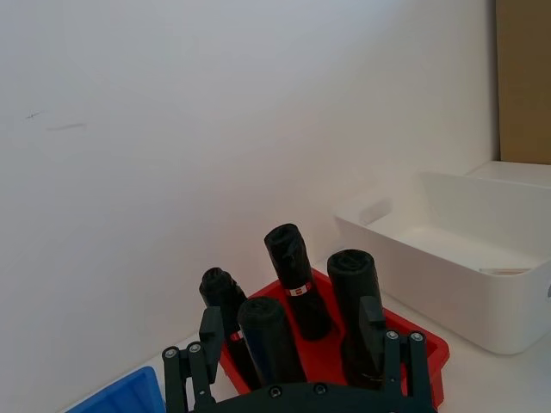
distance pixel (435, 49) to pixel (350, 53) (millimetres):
222
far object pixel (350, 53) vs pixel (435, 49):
pixel (435, 49)
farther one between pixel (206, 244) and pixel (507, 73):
pixel (507, 73)
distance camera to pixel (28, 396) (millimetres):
432
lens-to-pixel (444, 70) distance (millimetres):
710
